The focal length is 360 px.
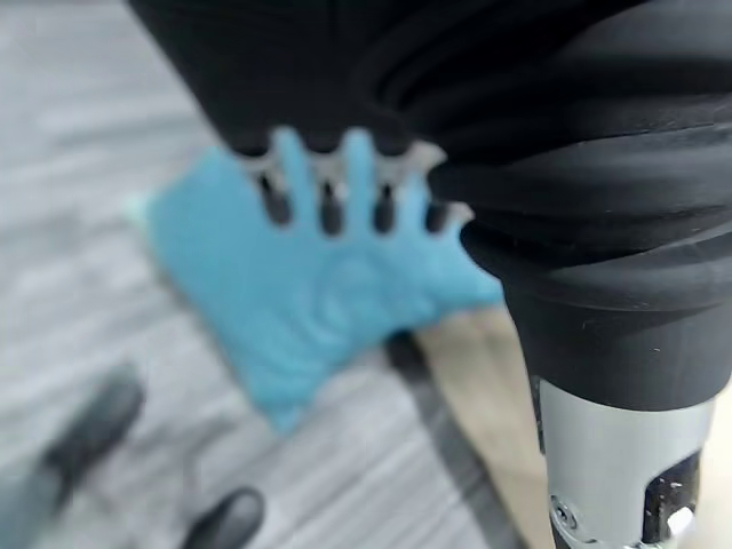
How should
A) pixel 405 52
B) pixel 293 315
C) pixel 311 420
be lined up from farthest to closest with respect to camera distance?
pixel 311 420
pixel 293 315
pixel 405 52

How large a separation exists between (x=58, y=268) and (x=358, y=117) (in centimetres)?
62.9

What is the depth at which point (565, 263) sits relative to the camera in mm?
70

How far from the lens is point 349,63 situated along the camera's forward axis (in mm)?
72

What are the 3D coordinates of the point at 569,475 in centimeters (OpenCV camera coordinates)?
(6.0, 5.5, 11.0)

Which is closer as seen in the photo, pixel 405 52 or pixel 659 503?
pixel 405 52

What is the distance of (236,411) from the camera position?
54.8cm

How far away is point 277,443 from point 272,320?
246mm

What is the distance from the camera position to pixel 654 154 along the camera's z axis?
5.5 cm

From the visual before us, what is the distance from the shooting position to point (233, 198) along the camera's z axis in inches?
16.78

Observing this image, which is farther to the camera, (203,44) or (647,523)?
(647,523)

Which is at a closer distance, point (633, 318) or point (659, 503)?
point (633, 318)

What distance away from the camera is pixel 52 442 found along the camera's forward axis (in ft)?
1.49

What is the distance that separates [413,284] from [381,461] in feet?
1.27

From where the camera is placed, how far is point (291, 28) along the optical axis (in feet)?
0.21

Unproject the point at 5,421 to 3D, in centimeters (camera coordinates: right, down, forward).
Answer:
(-46.4, 15.9, 44.5)

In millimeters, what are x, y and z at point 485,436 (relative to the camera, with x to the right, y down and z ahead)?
(200, 254, 645)

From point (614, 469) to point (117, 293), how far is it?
624 mm

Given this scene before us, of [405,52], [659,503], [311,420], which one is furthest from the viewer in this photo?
[311,420]

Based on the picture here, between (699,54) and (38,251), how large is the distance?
719 millimetres

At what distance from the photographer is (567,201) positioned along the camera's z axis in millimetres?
61

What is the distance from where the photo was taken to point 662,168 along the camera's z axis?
5.5cm

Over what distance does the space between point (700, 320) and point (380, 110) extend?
0.08 metres
